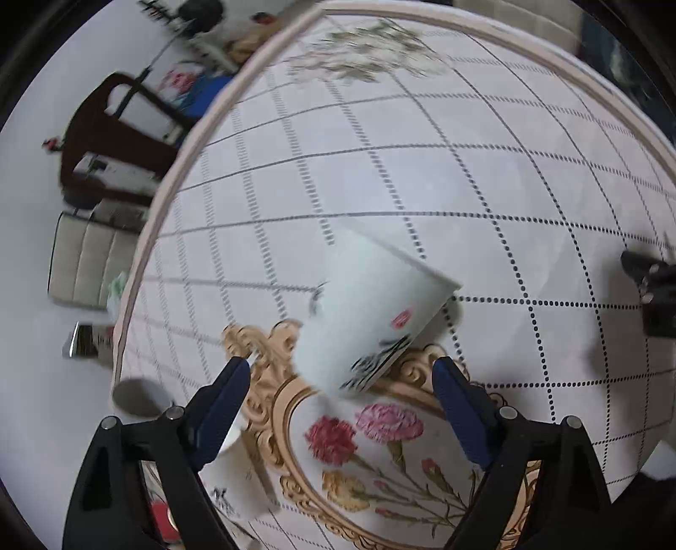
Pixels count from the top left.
[INFO] the grey cup seen at 137,398 z distance from camera: 0.222 m
[INFO] gold floral medallion position in the image: 372,461
[INFO] the point at 292,480 distance from lens: 0.191 m
[INFO] white paper cup position in the image: 372,317
